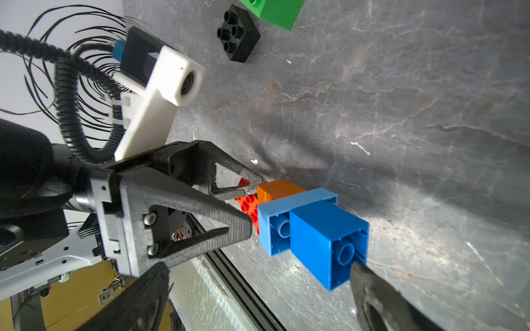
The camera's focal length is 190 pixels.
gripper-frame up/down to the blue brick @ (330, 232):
Up: 0.9 centimetres
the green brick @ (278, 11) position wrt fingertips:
Right: 1.3 centimetres, then up: 12.1 centimetres, then forward: 10.7 centimetres
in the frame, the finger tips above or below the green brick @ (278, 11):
Below
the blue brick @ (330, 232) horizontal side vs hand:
Right
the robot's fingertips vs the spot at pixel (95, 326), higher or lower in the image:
Higher
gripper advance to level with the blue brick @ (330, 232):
1.5 centimetres
